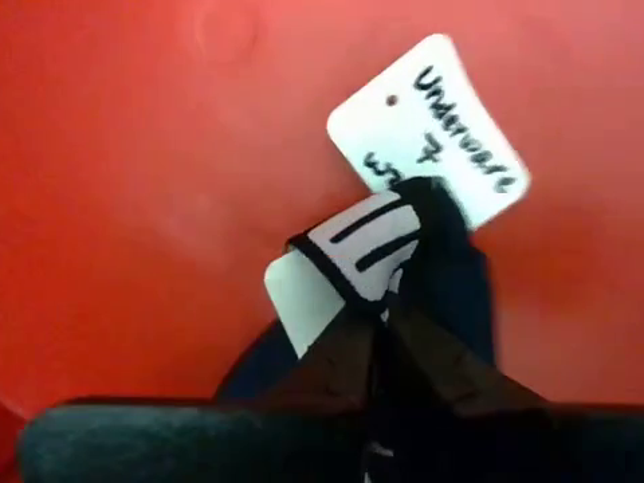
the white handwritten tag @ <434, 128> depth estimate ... 10.3 cm
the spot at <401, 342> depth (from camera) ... 8.1 cm
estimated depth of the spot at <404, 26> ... 10.4 cm
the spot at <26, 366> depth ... 14.9 cm
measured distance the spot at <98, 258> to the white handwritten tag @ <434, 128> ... 10.5 cm
